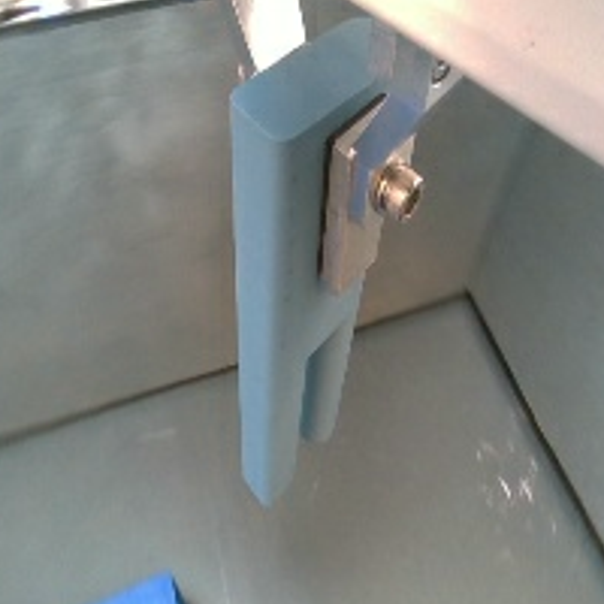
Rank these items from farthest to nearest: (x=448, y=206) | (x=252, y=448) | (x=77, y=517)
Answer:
(x=448, y=206) → (x=77, y=517) → (x=252, y=448)

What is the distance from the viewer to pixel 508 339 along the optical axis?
1.288 feet

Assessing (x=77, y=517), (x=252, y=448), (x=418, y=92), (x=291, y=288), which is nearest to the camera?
(x=418, y=92)

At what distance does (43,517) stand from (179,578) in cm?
10.5

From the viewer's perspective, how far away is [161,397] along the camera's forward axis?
37.3cm

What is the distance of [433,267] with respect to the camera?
0.415 metres

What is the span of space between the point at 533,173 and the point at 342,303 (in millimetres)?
305

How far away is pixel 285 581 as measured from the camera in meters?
0.309

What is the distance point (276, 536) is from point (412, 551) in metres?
0.094

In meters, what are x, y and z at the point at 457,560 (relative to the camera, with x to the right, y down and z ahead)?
(0.106, 0.133, 0.321)

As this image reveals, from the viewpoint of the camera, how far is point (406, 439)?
363 mm

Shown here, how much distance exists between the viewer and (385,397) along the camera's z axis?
0.381 meters

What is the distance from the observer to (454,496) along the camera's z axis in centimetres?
34.3

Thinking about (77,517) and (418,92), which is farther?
(77,517)

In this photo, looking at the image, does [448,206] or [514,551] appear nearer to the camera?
[514,551]

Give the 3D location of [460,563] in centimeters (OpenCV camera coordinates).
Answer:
(10.8, 13.4, 32.0)

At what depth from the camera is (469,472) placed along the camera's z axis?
0.352 meters

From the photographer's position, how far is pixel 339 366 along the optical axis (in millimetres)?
200

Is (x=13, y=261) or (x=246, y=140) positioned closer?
(x=246, y=140)

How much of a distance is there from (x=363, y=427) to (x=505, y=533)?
0.113 metres

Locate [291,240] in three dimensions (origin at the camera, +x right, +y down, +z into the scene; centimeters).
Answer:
(-0.3, -1.4, 14.2)

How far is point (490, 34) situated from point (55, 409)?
363mm

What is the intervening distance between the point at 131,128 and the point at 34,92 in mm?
66
